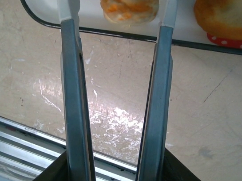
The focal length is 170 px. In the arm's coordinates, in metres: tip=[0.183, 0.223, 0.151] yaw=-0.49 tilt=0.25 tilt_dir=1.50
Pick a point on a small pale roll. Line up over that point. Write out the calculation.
Small pale roll: at (129, 7)
Going straight down, the gripper lands at: (127, 91)
Offset right in the image ~ 0.003 m
Offset up in the image ~ 0.094 m
Image right, in the arm's axes = (cos(yaw), sin(yaw)) = (cos(-0.49), sin(-0.49)) = (0.882, -0.471)
Image up, in the arm's axes = (-sin(yaw), cos(yaw)) = (0.471, 0.882)
Move = offset right * image right + offset up * image up = 0.003 * (0.882, -0.471) + 0.094 * (0.471, 0.882) = (0.047, 0.081) m
Target = tip + move = (0.183, 0.223) + (0.047, 0.081) = (0.230, 0.304) m
Length of the move = sqrt(0.047**2 + 0.081**2) = 0.094 m
Already lined up (within 0.02 m)? 0.094 >= 0.02, so no
